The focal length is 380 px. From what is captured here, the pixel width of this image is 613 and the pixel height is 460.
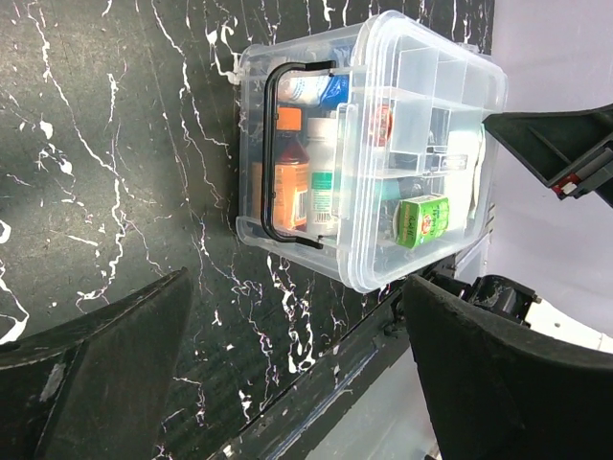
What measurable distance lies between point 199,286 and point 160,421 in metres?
0.181

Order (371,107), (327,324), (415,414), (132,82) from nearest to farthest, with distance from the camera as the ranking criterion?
(371,107) < (132,82) < (327,324) < (415,414)

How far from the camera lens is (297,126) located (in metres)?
0.284

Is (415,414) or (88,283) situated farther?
(415,414)

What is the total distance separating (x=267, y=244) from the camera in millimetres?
285

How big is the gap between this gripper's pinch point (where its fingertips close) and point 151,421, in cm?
6.8

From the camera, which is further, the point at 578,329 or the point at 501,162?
the point at 501,162

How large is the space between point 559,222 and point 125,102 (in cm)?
76.1

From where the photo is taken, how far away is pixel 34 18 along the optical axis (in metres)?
0.188

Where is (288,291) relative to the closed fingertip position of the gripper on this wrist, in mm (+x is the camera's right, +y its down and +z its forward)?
(-9, 40, 224)

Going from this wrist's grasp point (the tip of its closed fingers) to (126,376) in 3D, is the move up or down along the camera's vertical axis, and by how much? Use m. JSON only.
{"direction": "down", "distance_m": 0.017}

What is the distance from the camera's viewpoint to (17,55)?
0.186 meters

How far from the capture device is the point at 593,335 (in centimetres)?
47.1

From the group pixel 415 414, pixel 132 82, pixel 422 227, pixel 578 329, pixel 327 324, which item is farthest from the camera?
pixel 415 414

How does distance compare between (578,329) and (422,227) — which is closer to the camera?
(422,227)

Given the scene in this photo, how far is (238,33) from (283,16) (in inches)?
1.89

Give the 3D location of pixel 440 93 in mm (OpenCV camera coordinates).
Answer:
(96, -95, 254)

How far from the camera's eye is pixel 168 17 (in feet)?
0.767

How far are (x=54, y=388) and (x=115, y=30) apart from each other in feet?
0.709

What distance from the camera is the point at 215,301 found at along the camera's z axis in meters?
0.309

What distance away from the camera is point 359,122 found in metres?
0.204

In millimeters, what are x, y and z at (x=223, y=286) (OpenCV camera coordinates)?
(-63, 44, 313)

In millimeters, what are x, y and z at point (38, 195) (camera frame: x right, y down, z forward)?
(-144, -21, 205)

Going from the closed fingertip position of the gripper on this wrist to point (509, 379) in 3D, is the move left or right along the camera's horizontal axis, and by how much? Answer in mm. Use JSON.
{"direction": "right", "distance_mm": 42}

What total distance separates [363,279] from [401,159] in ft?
0.267

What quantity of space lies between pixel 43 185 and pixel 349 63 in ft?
0.598

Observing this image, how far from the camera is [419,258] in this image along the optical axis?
28.5 centimetres
